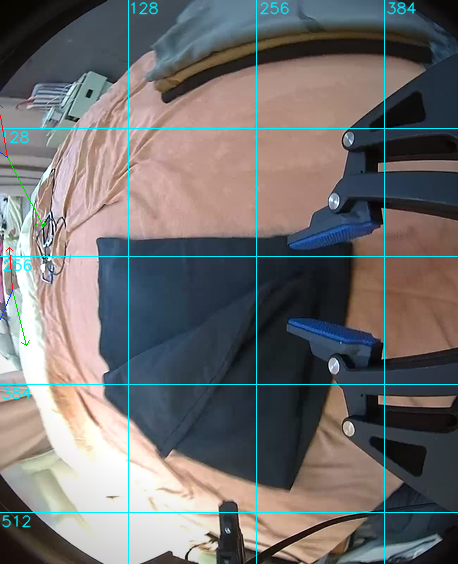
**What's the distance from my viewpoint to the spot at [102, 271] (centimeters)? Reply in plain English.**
Around 35 cm.

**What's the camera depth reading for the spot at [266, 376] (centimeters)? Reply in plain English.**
Its depth is about 20 cm.

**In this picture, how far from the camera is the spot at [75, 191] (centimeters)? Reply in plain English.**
It's about 42 cm away.

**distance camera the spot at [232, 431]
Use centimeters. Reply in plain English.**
I'd say 22 cm.

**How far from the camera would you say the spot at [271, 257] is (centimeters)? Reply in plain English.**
Approximately 21 cm.

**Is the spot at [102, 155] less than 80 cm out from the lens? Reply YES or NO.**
YES

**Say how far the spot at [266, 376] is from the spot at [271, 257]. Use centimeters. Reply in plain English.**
That's roughly 11 cm.

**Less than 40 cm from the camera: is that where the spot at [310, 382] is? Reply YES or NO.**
YES

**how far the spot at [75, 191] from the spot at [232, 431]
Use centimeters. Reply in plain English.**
Approximately 60 cm.

